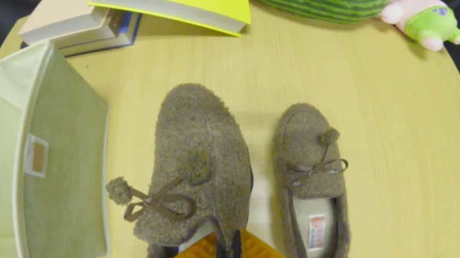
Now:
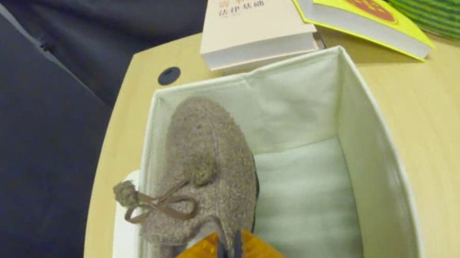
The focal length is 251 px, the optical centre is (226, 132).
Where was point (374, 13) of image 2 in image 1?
out of view
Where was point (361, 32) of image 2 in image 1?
[140, 10]
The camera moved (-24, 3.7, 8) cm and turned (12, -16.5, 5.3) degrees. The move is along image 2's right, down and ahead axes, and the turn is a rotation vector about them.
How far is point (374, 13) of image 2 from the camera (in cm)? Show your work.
Same point in image 1: out of view, so can't triangulate
Depth ≈ 29.8 cm
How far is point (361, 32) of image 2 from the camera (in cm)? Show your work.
Same point in image 1: (140, 10)
Lens distortion: too large to triangulate
Depth ≈ 30.0 cm
